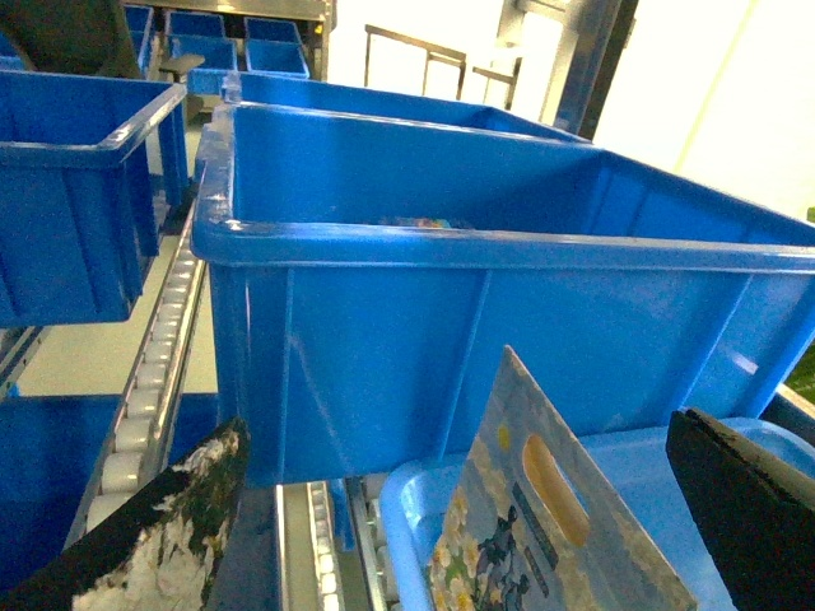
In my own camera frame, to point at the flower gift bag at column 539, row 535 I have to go down.
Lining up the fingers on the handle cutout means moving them 3.9 centimeters to the right and 7.5 centimeters down.
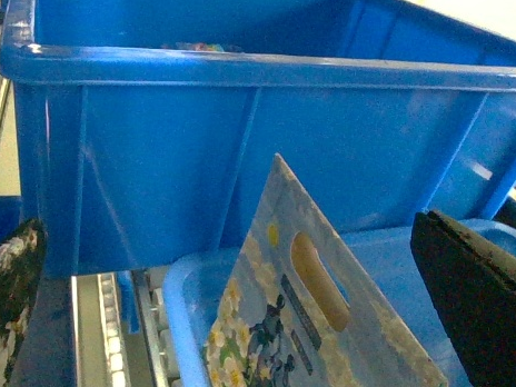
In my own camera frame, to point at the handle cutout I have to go down.
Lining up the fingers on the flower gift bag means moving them 3.7 centimeters to the right and 9.4 centimeters down.
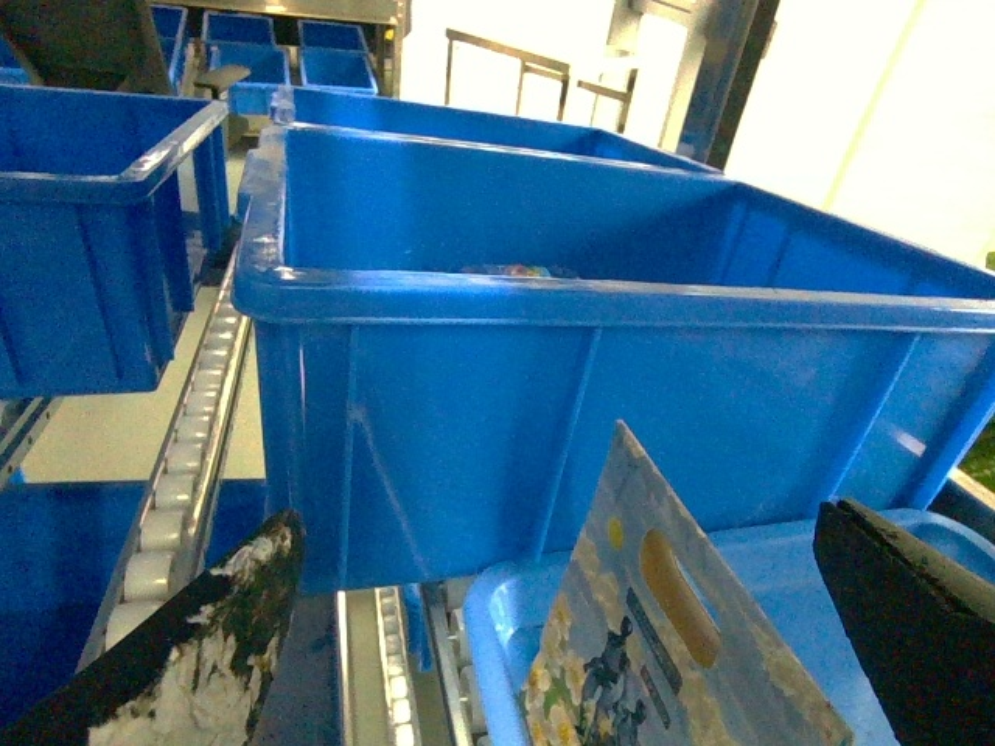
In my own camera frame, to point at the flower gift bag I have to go down.
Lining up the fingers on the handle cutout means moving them 3.7 centimeters to the right and 7.3 centimeters down.
